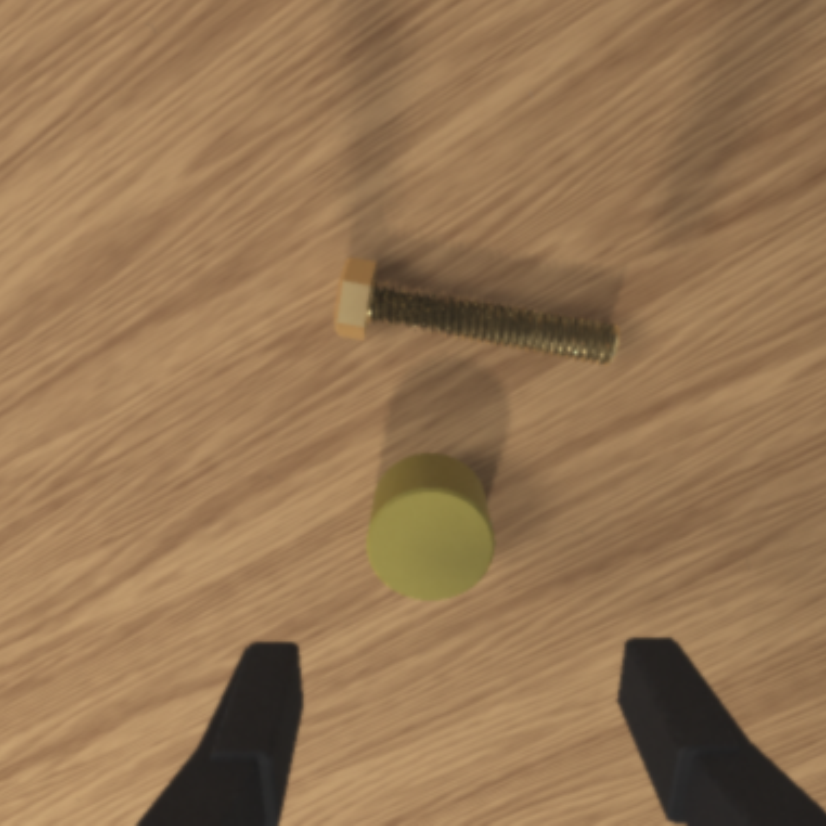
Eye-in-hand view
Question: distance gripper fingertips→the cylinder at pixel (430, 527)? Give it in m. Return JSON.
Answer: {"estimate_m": 0.048}

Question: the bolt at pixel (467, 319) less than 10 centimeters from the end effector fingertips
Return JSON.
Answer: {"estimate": true}

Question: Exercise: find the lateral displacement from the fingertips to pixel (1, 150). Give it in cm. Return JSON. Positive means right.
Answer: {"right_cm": -12.1}

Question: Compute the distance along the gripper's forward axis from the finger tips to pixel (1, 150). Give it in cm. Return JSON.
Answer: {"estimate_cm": 8.0}

